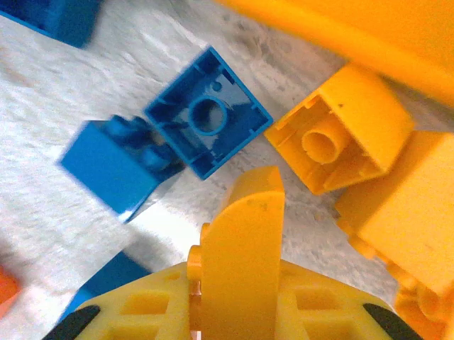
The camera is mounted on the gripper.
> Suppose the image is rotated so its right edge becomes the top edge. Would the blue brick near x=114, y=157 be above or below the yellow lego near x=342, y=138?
below
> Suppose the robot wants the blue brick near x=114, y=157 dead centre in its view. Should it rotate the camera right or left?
left
